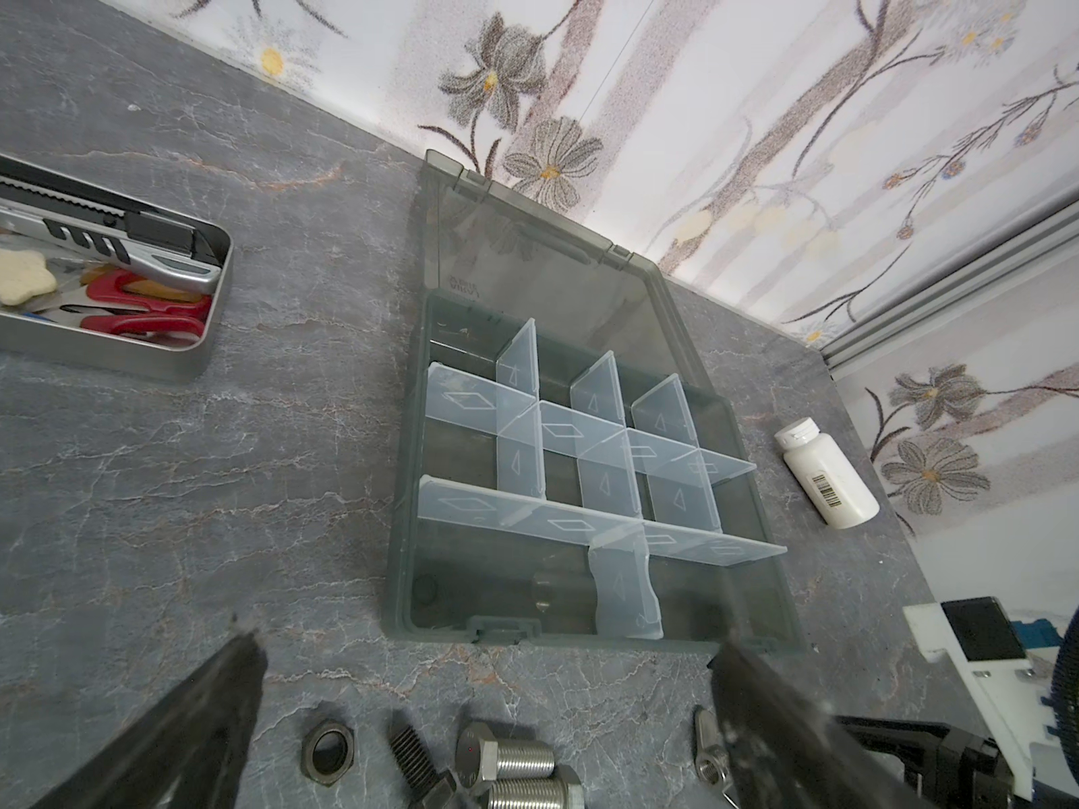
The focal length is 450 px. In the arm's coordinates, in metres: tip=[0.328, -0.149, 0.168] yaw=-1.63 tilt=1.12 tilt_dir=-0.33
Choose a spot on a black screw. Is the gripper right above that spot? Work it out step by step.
Black screw: at (417, 759)
Going straight down, the gripper lands at: (316, 687)
Gap right in the image ≈ 0.047 m
Gap up in the image ≈ -0.026 m
Image right, in the arm's axes = (cos(yaw), sin(yaw)) = (cos(-1.63), sin(-1.63)) = (-0.059, -0.998)
Image up, in the arm's axes = (-sin(yaw), cos(yaw)) = (0.998, -0.059)
Move = gap right * image right + gap up * image up = 0.047 * (-0.059, -0.998) + (-0.026) * (0.998, -0.059) = (-0.029, -0.045) m
Target = tip + move = (0.328, -0.149) + (-0.029, -0.045) = (0.299, -0.194) m
Distance to move = sqrt((-0.029)^2 + (-0.045)^2) = 0.054 m
Lined up (within 0.02 m)? 0.054 >= 0.02, so no
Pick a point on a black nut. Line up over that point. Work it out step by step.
Black nut: at (326, 754)
Going straight down, the gripper lands at: (316, 687)
Gap right in the image ≈ 0.007 m
Gap up in the image ≈ -0.024 m
Image right, in the arm's axes = (cos(yaw), sin(yaw)) = (cos(-1.63), sin(-1.63)) = (-0.059, -0.998)
Image up, in the arm's axes = (-sin(yaw), cos(yaw)) = (0.998, -0.059)
Move = gap right * image right + gap up * image up = 0.007 * (-0.059, -0.998) + (-0.024) * (0.998, -0.059) = (-0.024, -0.006) m
Target = tip + move = (0.328, -0.149) + (-0.024, -0.006) = (0.304, -0.155) m
Distance to move = sqrt((-0.024)^2 + (-0.006)^2) = 0.025 m
Lined up already (within 0.02 m)? 0.025 >= 0.02, so no
